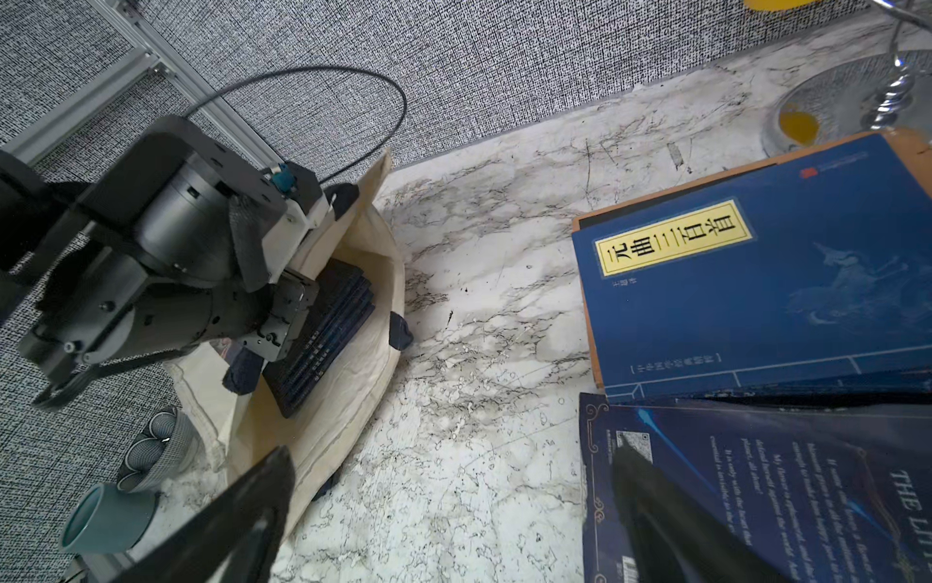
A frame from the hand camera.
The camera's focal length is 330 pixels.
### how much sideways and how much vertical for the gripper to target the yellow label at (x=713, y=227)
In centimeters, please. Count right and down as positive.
(+18, -2)

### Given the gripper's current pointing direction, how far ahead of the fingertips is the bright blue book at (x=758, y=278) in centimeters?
12

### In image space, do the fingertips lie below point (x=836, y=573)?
no

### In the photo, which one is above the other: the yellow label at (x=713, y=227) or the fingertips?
the yellow label at (x=713, y=227)

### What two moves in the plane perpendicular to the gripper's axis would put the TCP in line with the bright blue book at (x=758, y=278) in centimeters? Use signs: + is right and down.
(+19, +0)

